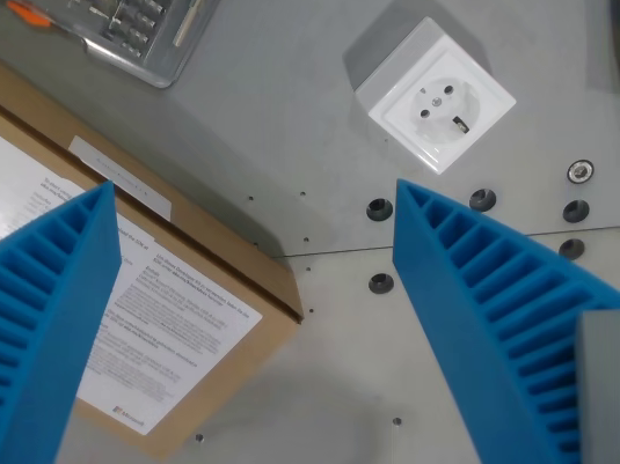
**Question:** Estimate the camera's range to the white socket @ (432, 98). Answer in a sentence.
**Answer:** Relative to the camera, the white socket @ (432, 98) sits at a depth of 16.3 in.

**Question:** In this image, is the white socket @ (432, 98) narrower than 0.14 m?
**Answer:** yes

